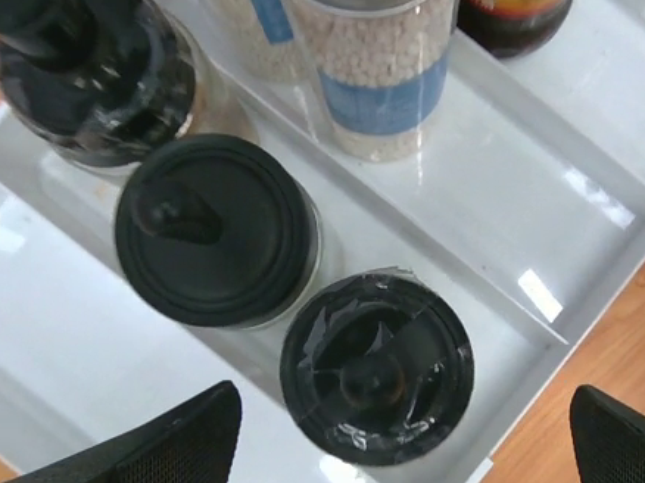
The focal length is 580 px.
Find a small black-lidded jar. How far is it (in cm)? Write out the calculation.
Pixel: (217, 228)
Edges: (141, 296), (291, 176)
Apparent size = sqrt((291 - 141)^2 + (296 - 176)^2) = 192 px
True size: about 6.0 cm
Distance = focal length * true size / apparent size = 580 * 6.0 / 192 = 18.1 cm
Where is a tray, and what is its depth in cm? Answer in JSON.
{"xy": [554, 173], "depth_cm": 29.1}
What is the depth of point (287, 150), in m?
0.29
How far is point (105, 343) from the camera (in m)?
0.29
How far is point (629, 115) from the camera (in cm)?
29.1
